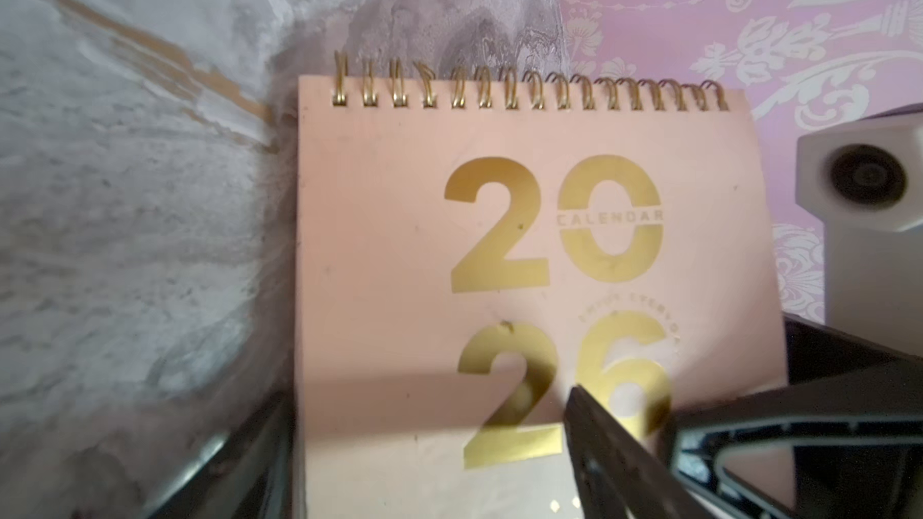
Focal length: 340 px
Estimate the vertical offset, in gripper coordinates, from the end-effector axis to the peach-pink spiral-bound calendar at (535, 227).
3.7 cm up
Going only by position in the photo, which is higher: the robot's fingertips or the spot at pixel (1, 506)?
the robot's fingertips
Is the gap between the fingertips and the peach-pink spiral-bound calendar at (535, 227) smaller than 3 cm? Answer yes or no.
no
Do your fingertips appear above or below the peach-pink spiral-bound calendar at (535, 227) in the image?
below
